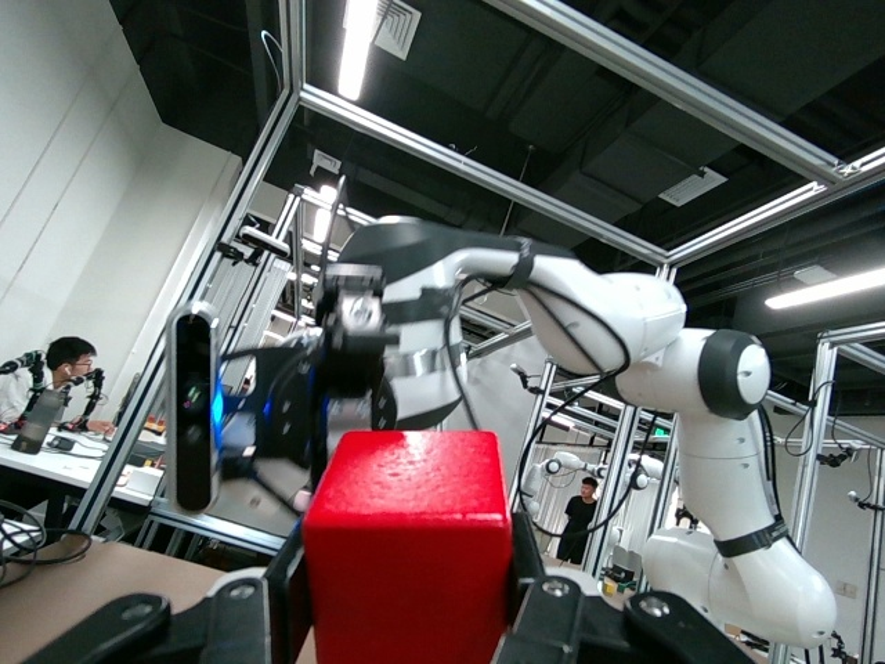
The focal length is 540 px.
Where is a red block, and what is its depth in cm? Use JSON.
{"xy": [407, 522], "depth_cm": 12.1}
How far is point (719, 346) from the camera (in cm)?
58.8
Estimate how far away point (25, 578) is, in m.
0.849
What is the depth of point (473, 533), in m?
0.121
